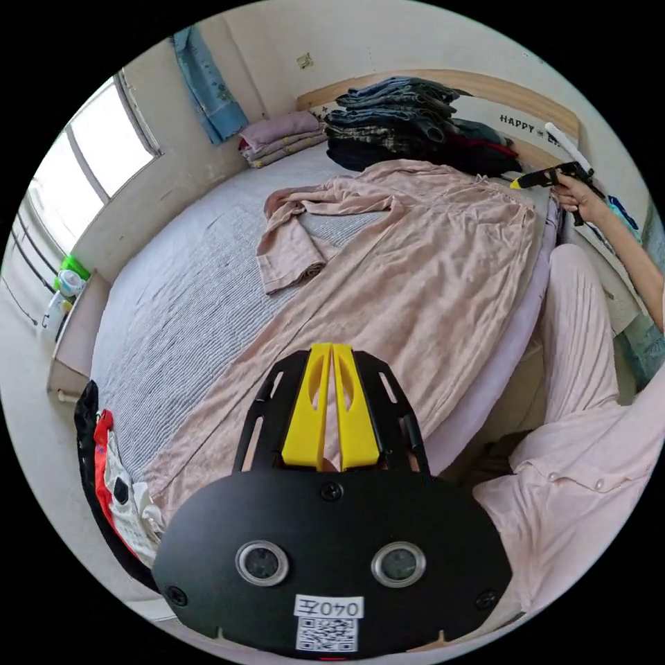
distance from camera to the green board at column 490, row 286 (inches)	green board not found
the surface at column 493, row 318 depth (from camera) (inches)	9
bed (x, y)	column 180, row 305
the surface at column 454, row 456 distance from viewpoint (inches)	8
